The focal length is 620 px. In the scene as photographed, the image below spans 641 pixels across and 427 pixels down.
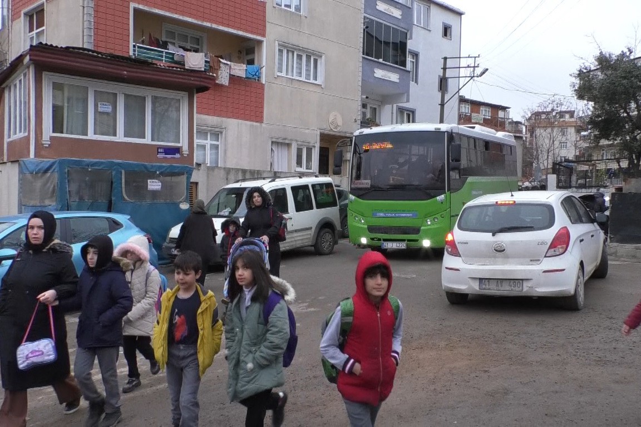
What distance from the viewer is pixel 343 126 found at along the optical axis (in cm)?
2816

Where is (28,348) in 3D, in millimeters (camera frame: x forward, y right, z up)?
(4719, -2218, -1024)

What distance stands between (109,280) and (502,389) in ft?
11.5

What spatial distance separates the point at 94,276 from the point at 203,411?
1.51 meters

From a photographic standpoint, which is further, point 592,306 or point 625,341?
point 592,306

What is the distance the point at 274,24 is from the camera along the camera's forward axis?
81.5ft

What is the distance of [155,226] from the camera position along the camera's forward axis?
14391 millimetres

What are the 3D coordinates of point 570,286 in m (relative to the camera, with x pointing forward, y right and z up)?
(8.17, 3.29, -0.96)

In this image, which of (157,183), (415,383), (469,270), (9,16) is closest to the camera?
(415,383)

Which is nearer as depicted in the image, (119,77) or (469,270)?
(469,270)

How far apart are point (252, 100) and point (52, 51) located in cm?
1125

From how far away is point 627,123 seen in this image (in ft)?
72.2

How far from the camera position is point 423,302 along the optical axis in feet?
31.6

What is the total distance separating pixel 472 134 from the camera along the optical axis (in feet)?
53.3

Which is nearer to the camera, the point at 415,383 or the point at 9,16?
the point at 415,383

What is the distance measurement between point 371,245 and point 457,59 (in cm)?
2788

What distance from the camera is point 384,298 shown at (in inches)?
148

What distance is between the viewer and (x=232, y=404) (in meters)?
5.53

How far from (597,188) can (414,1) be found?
54.9 feet

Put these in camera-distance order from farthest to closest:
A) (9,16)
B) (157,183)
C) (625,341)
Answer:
1. (9,16)
2. (157,183)
3. (625,341)

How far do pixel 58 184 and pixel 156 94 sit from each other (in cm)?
374

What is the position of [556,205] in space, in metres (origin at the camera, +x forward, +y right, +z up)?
(8.72, 3.30, 0.11)

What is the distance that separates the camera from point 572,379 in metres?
5.70
